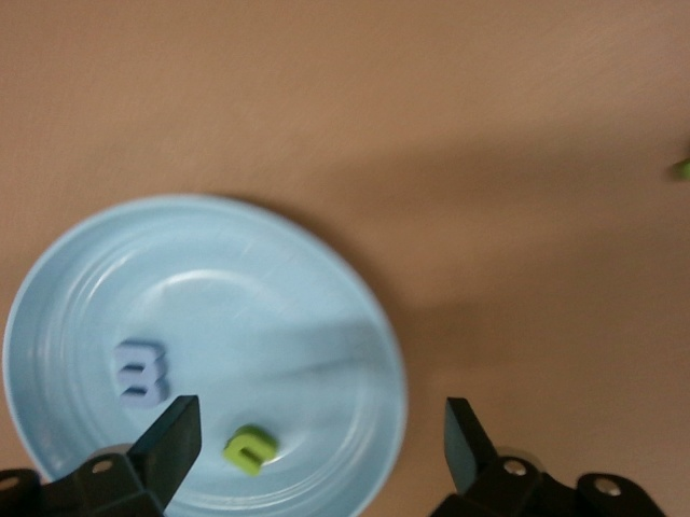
Input: The point at [287, 105] vs the point at [165, 441]: is the first one nearer the camera?
Output: no
Input: How far is the point at [85, 383] to the point at [539, 256]? I need it in inches. Number only.
Output: 9.8
Input: Work out how far the point at [539, 256] is from the camera's viewpoint. I need it in inches. Number only.
Output: 8.0
Input: Estimate how far the point at [287, 105] lies from the point at [658, 275] in the physical scene. I need it in inches. Number only.
Output: 7.8
Input: Less than 20 inches between the lens and the point at [233, 413]?
Output: yes
Input: What depth does the camera see the point at [385, 352] at? I need it in inches. Number only.
Output: 7.7
Input: distance from camera to the point at [85, 383]? I need it in inches. Number only.
Output: 8.9
